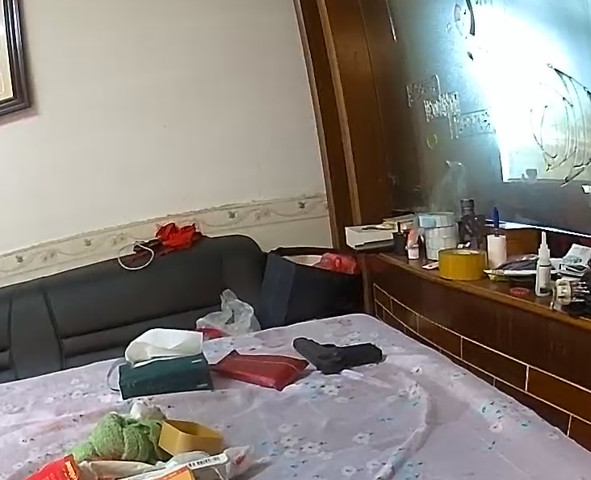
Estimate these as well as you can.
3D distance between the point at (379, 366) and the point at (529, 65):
0.7 metres
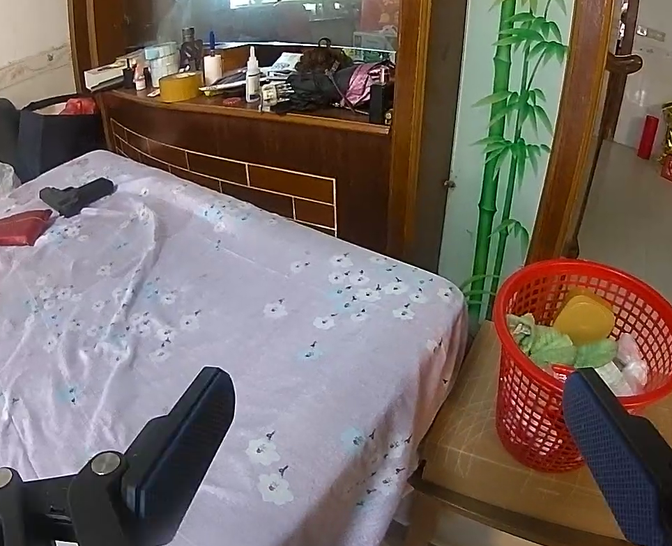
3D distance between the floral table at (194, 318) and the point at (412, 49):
0.5 metres
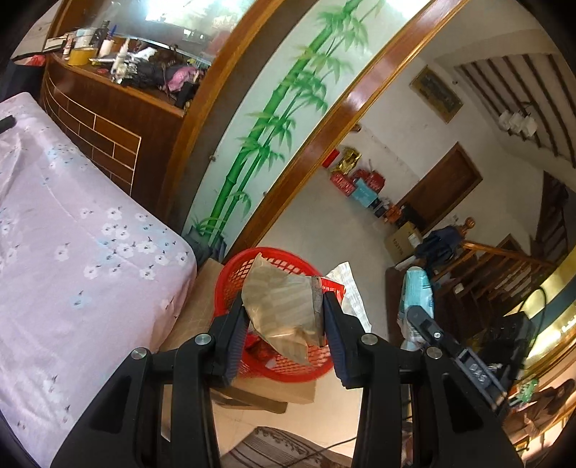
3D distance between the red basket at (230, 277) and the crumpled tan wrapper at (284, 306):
0.2 metres
